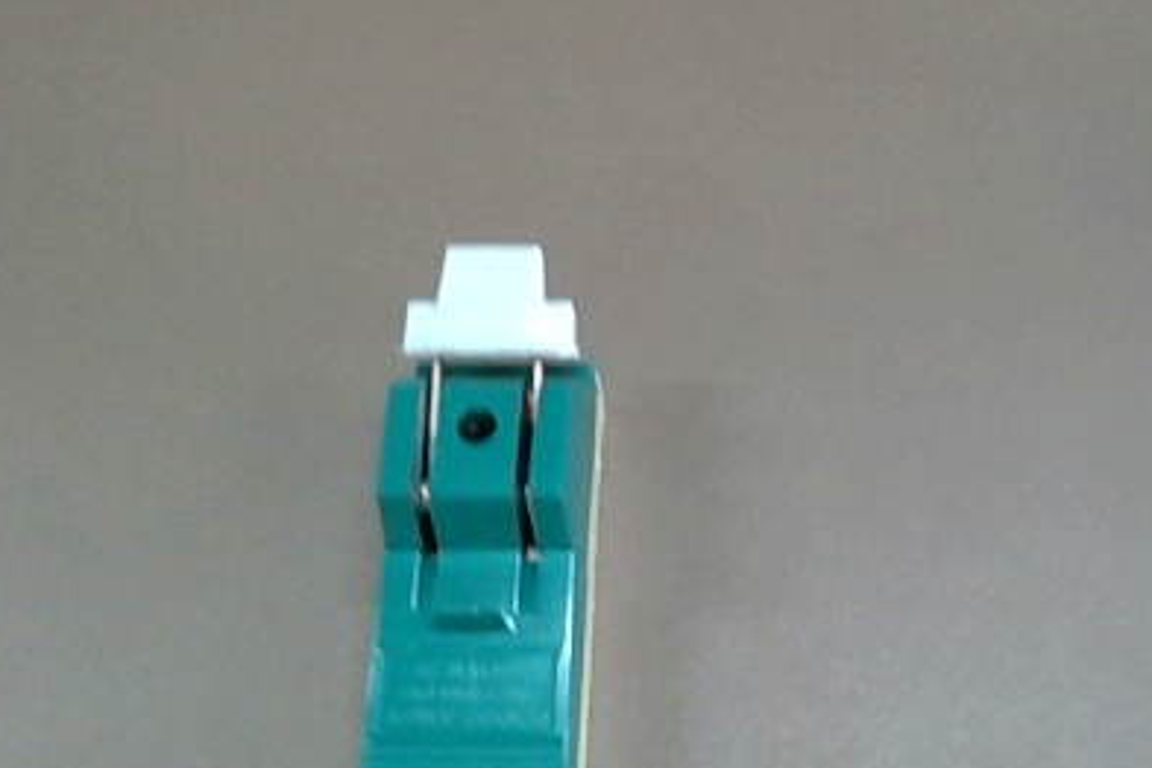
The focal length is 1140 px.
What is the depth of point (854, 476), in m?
0.29
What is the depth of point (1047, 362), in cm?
30.3
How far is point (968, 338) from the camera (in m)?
0.31
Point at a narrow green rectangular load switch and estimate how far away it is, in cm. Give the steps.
Pixel: (493, 423)
Opposite edges: (386, 573), (590, 586)
Size in the image = sqrt((590 - 386)^2 + (586 - 573)^2) = 204 px
Real size ≈ 4.4 cm
Depth = focal length * real size / size in the image = 1140 * 4.4 / 204 = 24.6 cm
